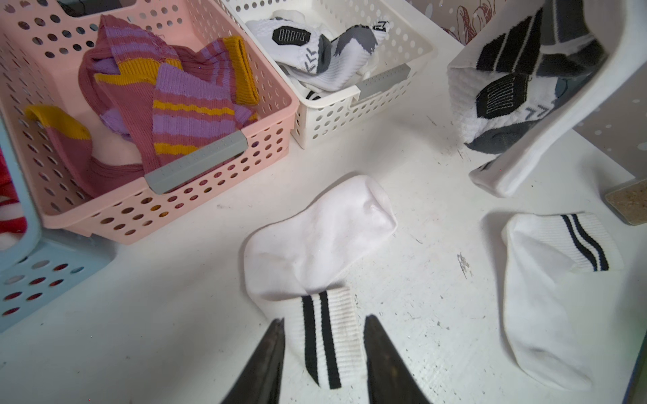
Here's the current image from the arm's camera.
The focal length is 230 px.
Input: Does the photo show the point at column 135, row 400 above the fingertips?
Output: no
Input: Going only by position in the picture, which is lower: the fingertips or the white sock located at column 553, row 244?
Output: the fingertips
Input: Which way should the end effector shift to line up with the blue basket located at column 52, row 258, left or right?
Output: left
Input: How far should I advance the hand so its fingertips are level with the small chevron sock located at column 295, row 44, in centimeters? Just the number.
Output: 28.9
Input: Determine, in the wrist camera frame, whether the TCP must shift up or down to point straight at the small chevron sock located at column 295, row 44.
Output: up
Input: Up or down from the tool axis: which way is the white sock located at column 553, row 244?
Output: down
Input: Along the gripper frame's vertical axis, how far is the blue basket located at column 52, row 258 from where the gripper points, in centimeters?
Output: down 2.1
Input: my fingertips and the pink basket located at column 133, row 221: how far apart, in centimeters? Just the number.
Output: 19.6
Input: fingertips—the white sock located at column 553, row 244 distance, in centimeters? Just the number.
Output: 34.7
